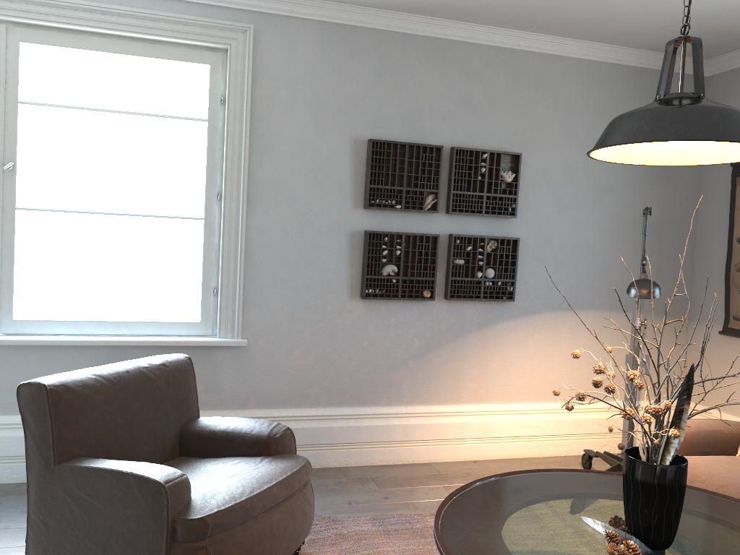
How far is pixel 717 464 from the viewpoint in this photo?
9.51 ft

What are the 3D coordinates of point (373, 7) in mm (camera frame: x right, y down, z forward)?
(23, -1552, 3742)

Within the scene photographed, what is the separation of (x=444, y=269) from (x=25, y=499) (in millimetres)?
2614

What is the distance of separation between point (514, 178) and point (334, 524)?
2.37 m

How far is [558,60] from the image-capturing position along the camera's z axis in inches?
165

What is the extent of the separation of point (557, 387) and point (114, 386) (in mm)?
2893

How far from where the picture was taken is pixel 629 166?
14.4ft

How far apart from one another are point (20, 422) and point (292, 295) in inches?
62.8

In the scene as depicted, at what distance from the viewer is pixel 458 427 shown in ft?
13.4

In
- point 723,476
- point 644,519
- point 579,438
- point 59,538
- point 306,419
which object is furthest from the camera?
point 579,438

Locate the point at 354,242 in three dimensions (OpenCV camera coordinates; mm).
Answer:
(-94, -187, 3881)

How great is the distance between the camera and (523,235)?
13.7 ft

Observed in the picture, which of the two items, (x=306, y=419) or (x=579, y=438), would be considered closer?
(x=306, y=419)

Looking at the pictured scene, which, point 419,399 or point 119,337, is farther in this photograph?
point 419,399

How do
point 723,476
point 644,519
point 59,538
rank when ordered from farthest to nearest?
point 723,476 → point 59,538 → point 644,519

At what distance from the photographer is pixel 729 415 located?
13.8 feet

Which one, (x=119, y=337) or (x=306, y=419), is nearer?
(x=119, y=337)

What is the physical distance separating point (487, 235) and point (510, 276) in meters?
0.30

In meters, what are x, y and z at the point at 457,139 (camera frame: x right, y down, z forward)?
(0.55, -0.84, 4.02)

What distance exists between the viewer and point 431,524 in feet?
10.1

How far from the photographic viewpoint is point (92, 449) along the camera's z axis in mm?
2455

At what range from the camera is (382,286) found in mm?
3879

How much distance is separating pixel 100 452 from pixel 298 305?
154 cm
